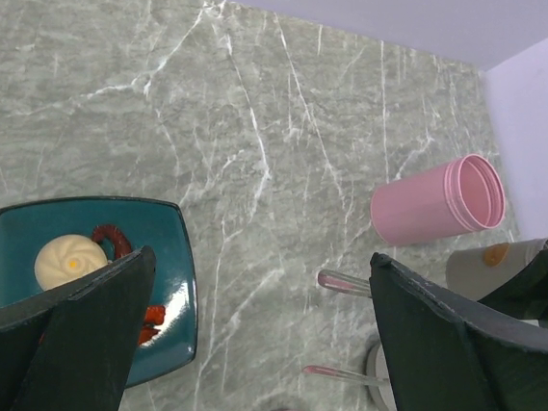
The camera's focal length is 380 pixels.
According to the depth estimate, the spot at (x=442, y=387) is 83 mm from the camera.
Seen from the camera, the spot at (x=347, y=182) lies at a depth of 587 mm.
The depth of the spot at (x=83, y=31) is 428 mm.
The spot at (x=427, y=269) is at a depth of 638 mm.
